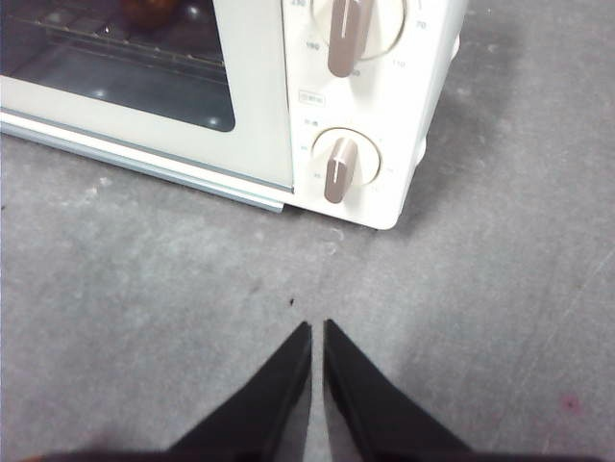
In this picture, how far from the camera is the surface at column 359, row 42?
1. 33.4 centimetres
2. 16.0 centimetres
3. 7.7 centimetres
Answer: 2.
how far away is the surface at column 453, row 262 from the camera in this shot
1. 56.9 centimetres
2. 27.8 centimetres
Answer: 2.
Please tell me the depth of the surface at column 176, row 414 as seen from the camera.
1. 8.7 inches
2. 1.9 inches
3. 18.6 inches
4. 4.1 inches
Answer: 1.
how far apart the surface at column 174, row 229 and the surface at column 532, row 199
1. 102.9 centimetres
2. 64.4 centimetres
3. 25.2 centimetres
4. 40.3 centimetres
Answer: 3.
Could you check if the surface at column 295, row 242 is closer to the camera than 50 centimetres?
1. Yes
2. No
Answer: 1.
